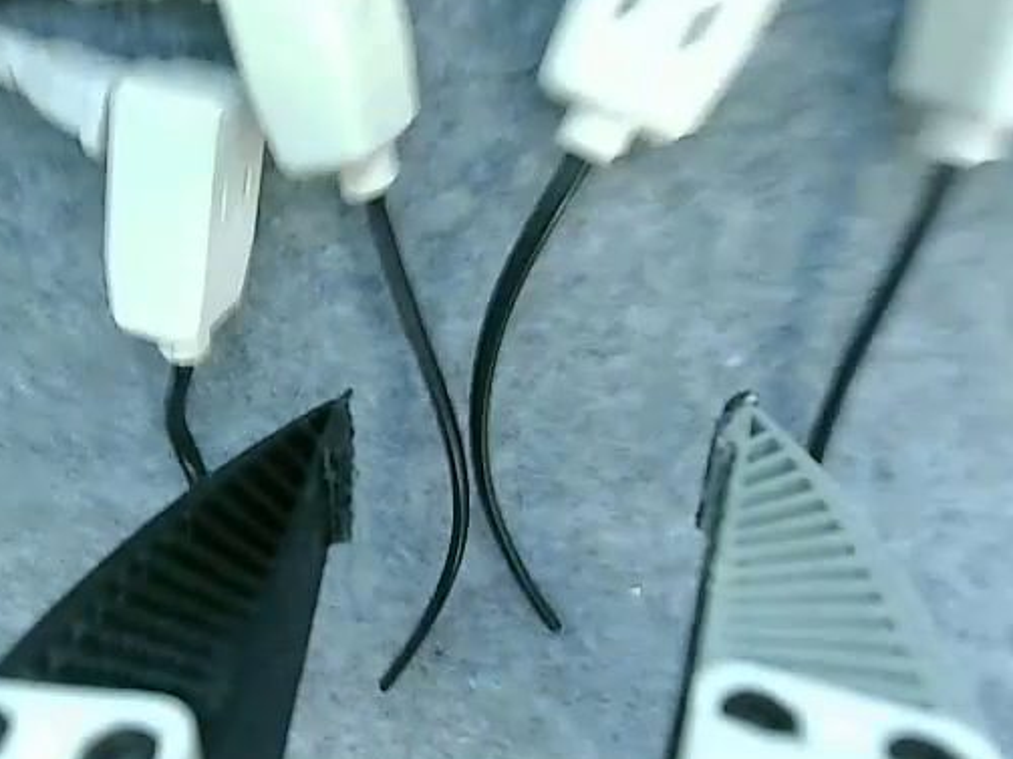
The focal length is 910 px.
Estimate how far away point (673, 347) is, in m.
0.199
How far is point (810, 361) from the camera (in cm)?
19.6
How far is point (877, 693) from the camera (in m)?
0.078
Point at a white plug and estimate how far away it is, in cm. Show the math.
Position in the image: (184, 186)
Edges: (108, 210), (257, 213)
Size in the image = sqrt((257 - 108)^2 + (213 - 210)^2) = 149 px
Physical size ≈ 2.9 cm
Depth = focal length * physical size / size in the image = 910 * 2.9 / 149 = 17.7 cm
